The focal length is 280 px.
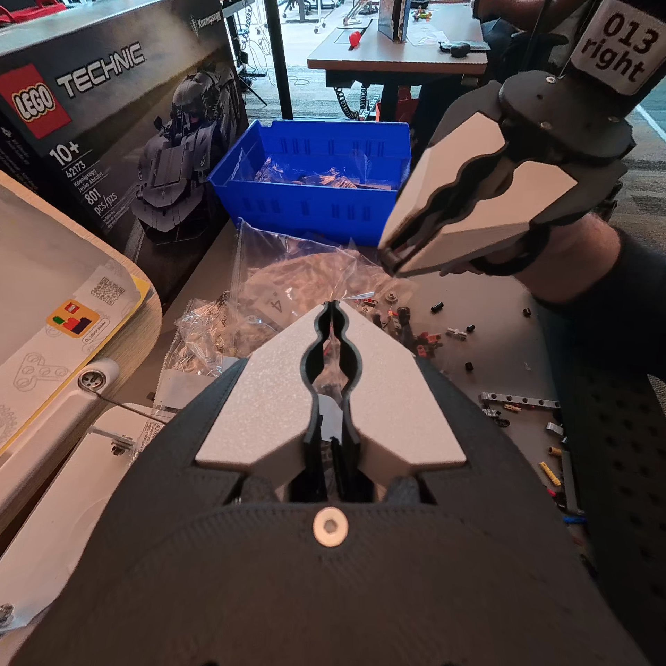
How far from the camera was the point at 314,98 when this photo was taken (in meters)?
2.725

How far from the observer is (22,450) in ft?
0.415

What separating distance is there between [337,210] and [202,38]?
0.295 m

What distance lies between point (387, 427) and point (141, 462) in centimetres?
5.8

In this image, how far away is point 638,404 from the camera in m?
0.282

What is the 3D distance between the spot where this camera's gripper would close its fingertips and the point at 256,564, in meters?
0.120

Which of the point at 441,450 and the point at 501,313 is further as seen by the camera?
the point at 501,313

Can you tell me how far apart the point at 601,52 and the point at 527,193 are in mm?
91

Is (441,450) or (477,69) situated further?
(477,69)

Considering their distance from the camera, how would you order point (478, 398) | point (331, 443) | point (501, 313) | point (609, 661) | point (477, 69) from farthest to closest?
point (477, 69) → point (501, 313) → point (478, 398) → point (331, 443) → point (609, 661)

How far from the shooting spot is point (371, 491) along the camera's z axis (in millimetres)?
265

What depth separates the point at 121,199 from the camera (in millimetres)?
317

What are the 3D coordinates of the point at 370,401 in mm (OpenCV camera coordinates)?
(11, 19, 79)

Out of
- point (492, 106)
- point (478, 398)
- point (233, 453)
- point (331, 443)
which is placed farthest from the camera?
point (478, 398)

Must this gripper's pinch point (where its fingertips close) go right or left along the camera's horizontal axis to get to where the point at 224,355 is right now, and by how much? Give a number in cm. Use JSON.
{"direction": "left", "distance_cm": 13.0}

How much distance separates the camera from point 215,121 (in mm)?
442

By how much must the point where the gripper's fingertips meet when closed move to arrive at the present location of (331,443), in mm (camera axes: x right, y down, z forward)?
(-2, 126, 128)

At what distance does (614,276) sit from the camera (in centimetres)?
23.3

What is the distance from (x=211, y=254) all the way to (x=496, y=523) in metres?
0.504

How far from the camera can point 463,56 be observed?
46.06 inches

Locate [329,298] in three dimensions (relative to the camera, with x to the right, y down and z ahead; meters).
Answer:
(-0.005, -0.047, 0.383)

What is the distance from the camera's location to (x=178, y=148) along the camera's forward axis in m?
0.382

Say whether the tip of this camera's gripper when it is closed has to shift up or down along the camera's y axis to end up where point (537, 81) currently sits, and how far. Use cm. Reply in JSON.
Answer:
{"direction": "up", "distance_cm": 12.6}

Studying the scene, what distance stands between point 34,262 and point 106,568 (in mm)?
171

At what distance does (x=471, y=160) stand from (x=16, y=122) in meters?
0.341

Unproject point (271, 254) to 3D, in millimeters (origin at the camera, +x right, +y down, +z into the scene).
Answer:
(-97, -124, 439)
